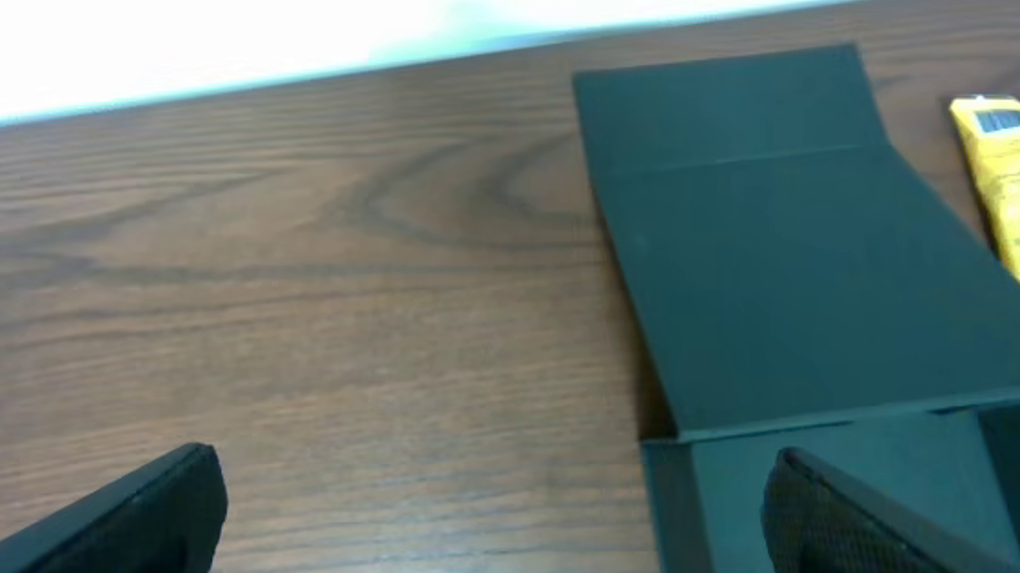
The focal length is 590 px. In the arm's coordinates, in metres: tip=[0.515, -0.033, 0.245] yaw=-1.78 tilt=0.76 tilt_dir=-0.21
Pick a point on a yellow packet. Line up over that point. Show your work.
Yellow packet: at (1011, 129)
Going straight down, the gripper lands at: (482, 461)
Gap right in the image: about 0.328 m
Gap up in the image: about 0.202 m
Image right, in the arm's axes = (cos(yaw), sin(yaw)) = (cos(-1.78), sin(-1.78)) = (-0.208, -0.978)
Image up, in the arm's axes = (-sin(yaw), cos(yaw)) = (0.978, -0.208)
Move = gap right * image right + gap up * image up = 0.328 * (-0.208, -0.978) + 0.202 * (0.978, -0.208) = (0.129, -0.363) m
New position = tip + move = (0.515, -0.033) + (0.129, -0.363) = (0.644, -0.396) m
Distance to move = sqrt(0.129^2 + (-0.363)^2) = 0.385 m
Lined up already (within 0.02 m)? 0.385 >= 0.02, so no
